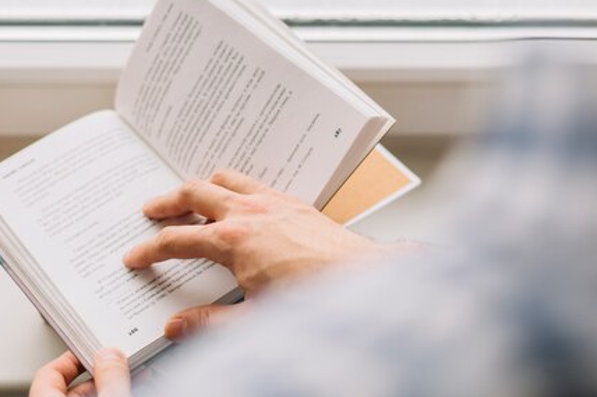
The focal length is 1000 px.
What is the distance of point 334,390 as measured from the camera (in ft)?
1.06

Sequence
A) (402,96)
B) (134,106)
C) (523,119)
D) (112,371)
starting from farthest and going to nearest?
(402,96), (134,106), (112,371), (523,119)

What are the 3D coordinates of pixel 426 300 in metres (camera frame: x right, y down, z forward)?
(0.04, 0.03, 0.33)

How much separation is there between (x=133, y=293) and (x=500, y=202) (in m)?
0.46

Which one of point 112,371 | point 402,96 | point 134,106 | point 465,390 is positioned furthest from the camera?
point 402,96

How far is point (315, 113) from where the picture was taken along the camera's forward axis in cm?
76

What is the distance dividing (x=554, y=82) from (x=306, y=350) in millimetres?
152

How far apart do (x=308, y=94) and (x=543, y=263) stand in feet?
1.50

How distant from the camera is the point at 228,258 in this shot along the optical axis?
2.44ft

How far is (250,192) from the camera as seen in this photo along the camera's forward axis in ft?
2.55

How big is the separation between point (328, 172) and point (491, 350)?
446 mm

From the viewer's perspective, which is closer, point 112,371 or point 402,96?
point 112,371

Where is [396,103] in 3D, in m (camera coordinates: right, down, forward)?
(0.10, -0.10, 1.03)

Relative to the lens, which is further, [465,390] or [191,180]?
[191,180]

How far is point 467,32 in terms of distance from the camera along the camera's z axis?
1065 mm

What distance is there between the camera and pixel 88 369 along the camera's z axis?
0.74 m

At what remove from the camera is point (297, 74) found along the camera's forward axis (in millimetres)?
772

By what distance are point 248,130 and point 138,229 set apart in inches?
4.7

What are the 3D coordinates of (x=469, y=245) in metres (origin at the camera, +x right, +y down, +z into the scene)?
(0.06, 0.02, 0.35)

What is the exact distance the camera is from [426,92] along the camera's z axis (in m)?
1.03

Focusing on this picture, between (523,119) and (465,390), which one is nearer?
(465,390)

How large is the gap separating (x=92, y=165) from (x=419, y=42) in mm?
384

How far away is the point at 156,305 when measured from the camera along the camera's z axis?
2.47ft
